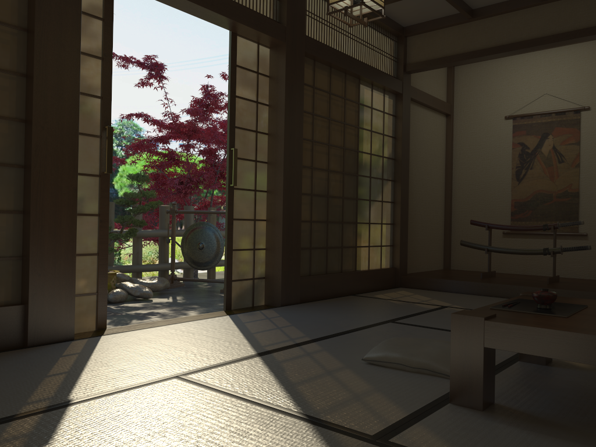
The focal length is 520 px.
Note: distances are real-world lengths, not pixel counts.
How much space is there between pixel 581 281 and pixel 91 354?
17.0 ft

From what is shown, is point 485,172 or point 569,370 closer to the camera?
point 569,370

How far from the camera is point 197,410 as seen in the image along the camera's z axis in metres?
1.87

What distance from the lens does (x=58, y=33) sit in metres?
2.88

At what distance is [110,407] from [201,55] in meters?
9.96

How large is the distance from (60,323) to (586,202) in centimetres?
566

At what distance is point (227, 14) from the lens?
3.85 meters

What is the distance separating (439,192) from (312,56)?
3.03 meters

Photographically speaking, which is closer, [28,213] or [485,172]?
[28,213]

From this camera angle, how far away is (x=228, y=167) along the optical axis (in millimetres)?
4133

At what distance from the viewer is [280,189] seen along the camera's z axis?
14.3 feet

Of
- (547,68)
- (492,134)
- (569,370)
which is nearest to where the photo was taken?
(569,370)

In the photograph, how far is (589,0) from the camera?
4788mm

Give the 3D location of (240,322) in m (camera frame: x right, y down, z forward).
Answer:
(-0.40, 0.69, 3.57)

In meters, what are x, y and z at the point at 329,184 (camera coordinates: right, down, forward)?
(0.30, -0.37, 5.00)

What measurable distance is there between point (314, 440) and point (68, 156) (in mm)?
2160

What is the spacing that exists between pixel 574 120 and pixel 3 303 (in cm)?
607

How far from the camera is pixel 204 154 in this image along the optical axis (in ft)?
28.6

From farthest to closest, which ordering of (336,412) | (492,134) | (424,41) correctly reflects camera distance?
(492,134) → (424,41) → (336,412)

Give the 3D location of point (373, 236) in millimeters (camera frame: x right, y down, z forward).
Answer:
(833, 144, 5660)

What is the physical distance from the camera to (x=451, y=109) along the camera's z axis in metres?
6.98

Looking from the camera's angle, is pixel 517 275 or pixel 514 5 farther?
pixel 517 275

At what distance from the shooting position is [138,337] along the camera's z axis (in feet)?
10.0
